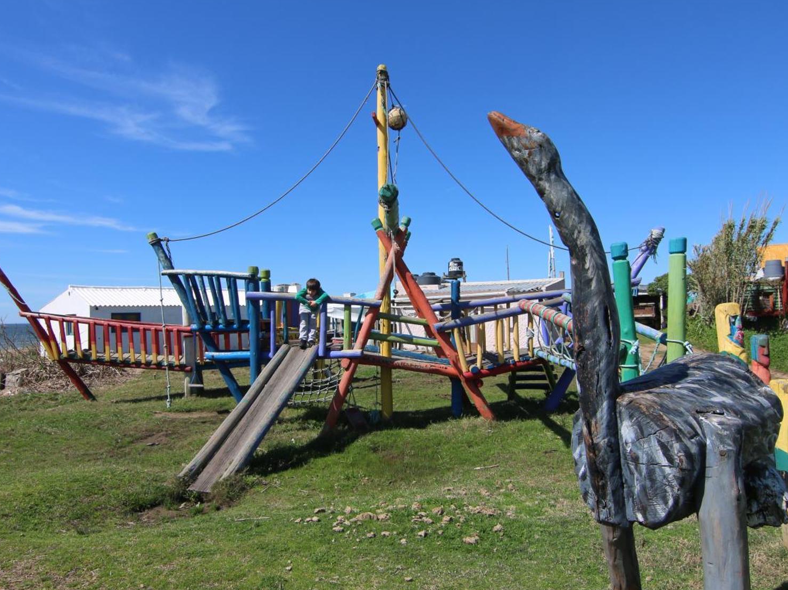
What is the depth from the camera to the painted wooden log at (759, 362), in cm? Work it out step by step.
Opposite edges: (762, 334), (764, 383)
Real size parallel to the image plane ≈ 39.1 cm
Apparent size = √((764 - 762)² + (383 - 334)²) = 49 px
Focal length ≈ 610 px
Depth = focal length × real size / apparent size = 610 × 39.1 / 49 = 486.8 cm
